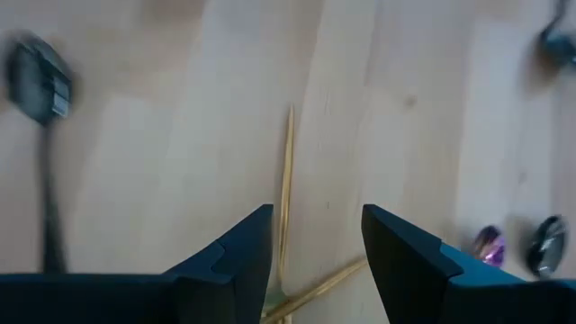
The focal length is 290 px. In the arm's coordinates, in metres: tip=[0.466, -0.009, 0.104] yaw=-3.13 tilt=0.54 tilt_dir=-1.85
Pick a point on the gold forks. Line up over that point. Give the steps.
Gold forks: at (286, 207)
Spot straight below the gripper: (280, 215)
Gap right in the image ≈ 0.004 m
Gap up in the image ≈ 0.006 m
Image right, in the arm's axes = (cos(yaw), sin(yaw)) = (cos(-3.13), sin(-3.13)) = (-1.000, -0.012)
Image up, in the arm's axes = (-sin(yaw), cos(yaw)) = (0.012, -1.000)
Move = gap right × image right + gap up × image up = 0.004 × (-1.000, -0.012) + 0.006 × (0.012, -1.000) = (-0.004, -0.006) m
New position = tip + move = (0.466, -0.009) + (-0.004, -0.006) = (0.462, -0.015) m
Length of the move = √((-0.004)² + (-0.006)²) = 0.007 m
Lined up already (within 0.02 m)? 0.007 < 0.02, so yes
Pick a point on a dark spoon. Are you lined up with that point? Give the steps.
Dark spoon: at (39, 85)
Spot straight below the gripper: (280, 215)
Gap right in the image ≈ -0.163 m
Gap up in the image ≈ 0.085 m
Image right, in the arm's axes = (cos(yaw), sin(yaw)) = (cos(-3.13), sin(-3.13)) = (-1.000, -0.012)
Image up, in the arm's axes = (-sin(yaw), cos(yaw)) = (0.012, -1.000)
Move = gap right × image right + gap up × image up = -0.163 × (-1.000, -0.012) + 0.085 × (0.012, -1.000) = (0.164, -0.083) m
New position = tip + move = (0.466, -0.009) + (0.164, -0.083) = (0.630, -0.092) m
Length of the move = √(0.164² + (-0.083)²) = 0.184 m
Lined up (within 0.02 m)? 0.184 ≥ 0.02, so no
